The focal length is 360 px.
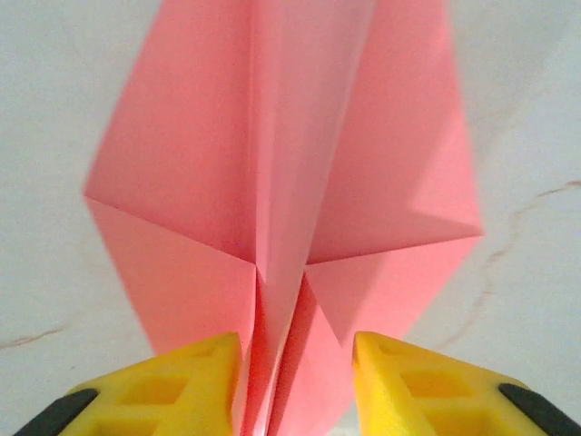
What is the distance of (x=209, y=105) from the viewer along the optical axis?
0.117 metres

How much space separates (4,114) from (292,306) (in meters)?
0.111

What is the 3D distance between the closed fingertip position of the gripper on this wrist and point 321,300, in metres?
0.031

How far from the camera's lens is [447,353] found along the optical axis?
132mm

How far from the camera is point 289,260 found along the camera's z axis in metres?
0.120

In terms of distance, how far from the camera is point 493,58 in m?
0.124

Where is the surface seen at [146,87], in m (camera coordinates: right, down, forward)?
(-0.047, -0.042, 0.115)

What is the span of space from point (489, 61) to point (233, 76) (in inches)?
3.52

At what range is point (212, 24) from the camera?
0.115m

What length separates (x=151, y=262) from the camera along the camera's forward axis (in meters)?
0.119

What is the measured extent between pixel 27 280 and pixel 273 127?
0.315ft

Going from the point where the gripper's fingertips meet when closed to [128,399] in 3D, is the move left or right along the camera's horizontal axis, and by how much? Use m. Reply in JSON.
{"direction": "left", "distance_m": 0.030}

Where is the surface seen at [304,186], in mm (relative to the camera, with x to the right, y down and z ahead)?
(5, -10, 120)

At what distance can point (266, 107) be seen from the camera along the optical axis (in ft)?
0.389

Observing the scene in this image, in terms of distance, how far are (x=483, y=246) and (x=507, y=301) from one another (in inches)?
0.92

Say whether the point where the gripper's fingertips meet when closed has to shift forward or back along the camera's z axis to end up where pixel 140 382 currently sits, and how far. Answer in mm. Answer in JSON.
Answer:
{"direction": "back", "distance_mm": 25}

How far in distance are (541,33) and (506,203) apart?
6.1 cm

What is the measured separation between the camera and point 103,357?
0.398 ft

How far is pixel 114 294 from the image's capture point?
12.0 centimetres

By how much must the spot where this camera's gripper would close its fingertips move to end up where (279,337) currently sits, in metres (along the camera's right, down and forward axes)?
(-0.006, 0.005, 0.027)

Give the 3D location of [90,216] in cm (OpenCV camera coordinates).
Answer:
(-6.6, 0.0, 11.7)
